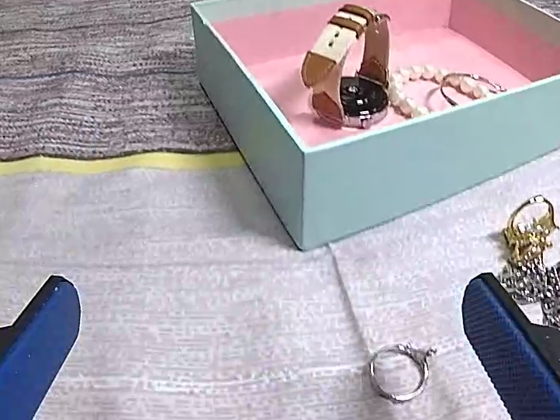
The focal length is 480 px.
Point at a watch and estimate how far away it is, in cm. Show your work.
Pixel: (340, 99)
Edge pixels: (344, 126), (345, 4)
Size in pixels = √((345 - 344)² + (126 - 4)²) = 122 px
Actual size ≈ 6.2 cm
Distance from the camera = focal length · actual size / size in pixels = 480 · 6.2 / 122 = 24.4 cm
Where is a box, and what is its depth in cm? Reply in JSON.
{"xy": [332, 183], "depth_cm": 16.3}
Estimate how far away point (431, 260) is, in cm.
17.2
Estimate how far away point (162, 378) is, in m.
0.13
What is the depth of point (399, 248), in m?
0.18
